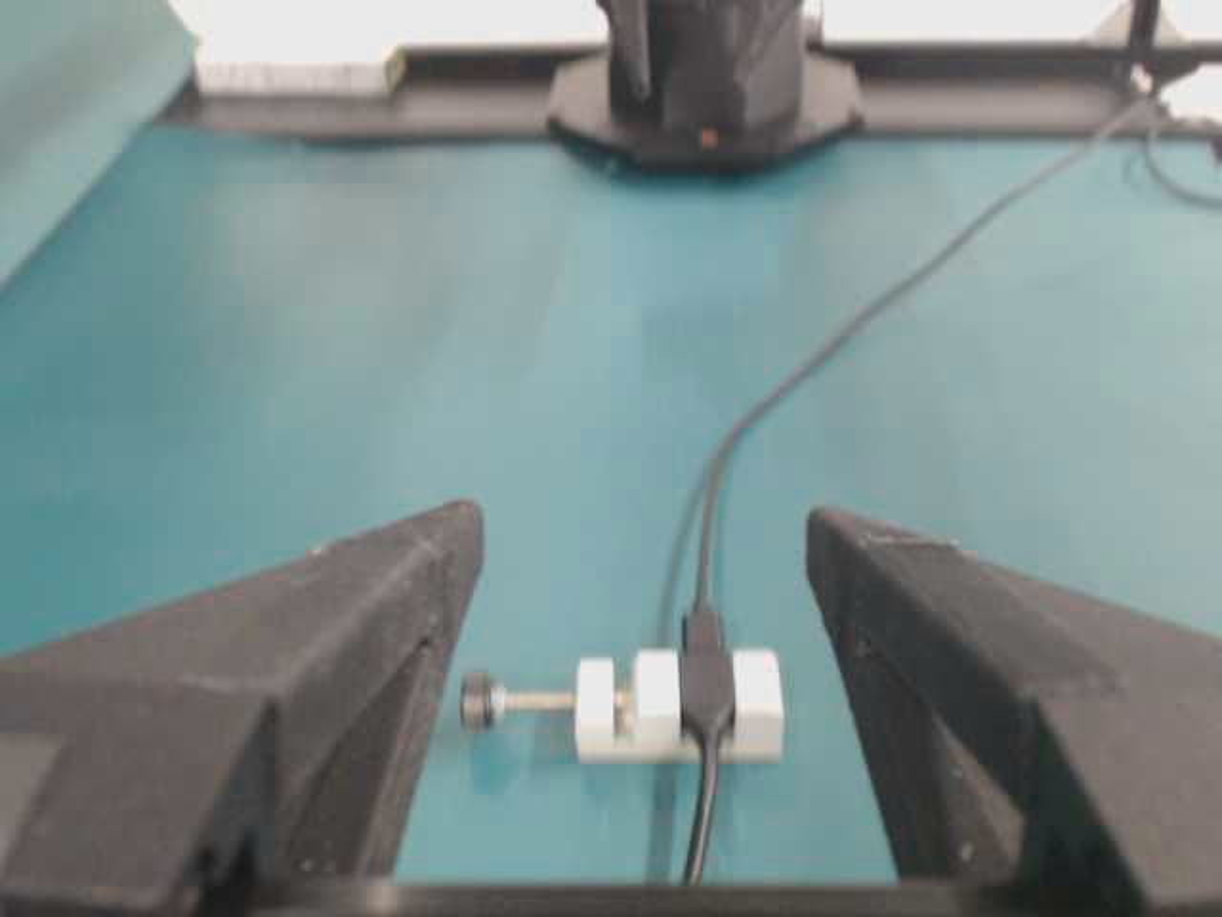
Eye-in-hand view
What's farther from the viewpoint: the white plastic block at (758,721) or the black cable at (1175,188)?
The black cable
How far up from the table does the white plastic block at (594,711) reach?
1.9cm
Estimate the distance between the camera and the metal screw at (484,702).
35.8cm
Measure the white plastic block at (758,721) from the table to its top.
2.5cm
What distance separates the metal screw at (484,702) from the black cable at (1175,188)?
51.5cm
